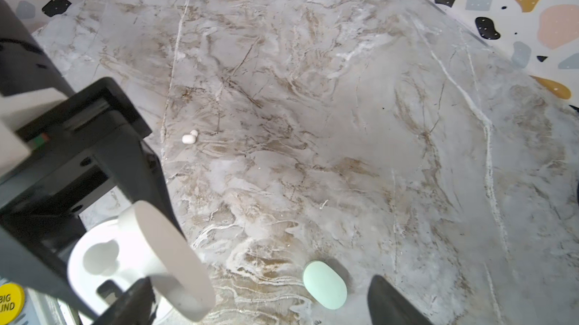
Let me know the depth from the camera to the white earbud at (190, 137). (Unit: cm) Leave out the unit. 40.7
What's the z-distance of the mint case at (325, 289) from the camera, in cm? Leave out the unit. 31.2
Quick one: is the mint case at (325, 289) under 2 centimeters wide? no
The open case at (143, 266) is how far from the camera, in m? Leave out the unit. 0.098
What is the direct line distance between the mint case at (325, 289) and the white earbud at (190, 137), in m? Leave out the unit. 0.290
